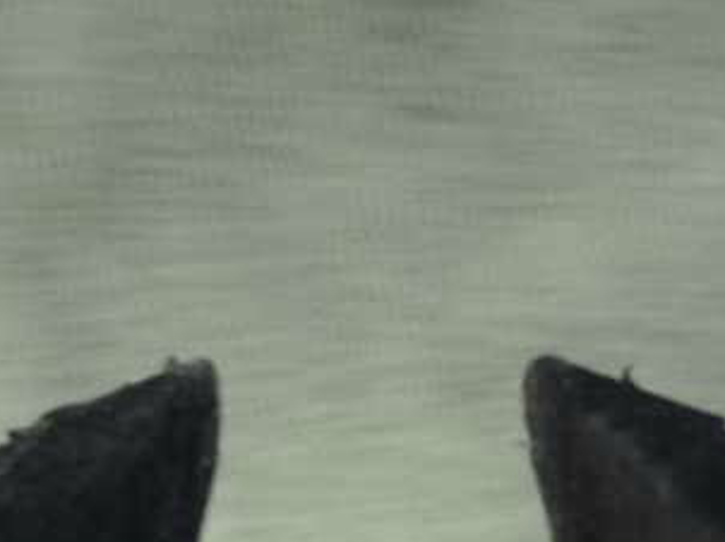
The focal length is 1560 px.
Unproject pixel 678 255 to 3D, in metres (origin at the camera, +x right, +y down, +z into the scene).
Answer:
(0.048, -0.002, 0.240)

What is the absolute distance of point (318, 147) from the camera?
231 mm

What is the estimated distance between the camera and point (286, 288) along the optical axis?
0.760 feet

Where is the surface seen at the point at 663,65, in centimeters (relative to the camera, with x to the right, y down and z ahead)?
(4.6, -3.1, 23.8)

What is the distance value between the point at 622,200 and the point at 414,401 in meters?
0.044

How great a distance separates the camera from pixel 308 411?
0.233 meters

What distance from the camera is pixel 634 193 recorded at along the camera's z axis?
0.782 feet

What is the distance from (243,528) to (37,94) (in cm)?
7.1

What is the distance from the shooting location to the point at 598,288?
0.238m

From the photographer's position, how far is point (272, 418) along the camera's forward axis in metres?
0.233

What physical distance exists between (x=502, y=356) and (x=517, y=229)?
1.9cm

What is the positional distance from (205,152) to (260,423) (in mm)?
41

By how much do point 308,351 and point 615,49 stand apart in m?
0.065

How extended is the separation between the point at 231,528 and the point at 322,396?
0.024 m

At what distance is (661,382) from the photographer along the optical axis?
240 mm

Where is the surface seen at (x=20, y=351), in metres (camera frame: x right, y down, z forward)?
(-0.050, 0.012, 0.227)

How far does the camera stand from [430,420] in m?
0.236

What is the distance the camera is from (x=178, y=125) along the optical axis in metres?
0.228
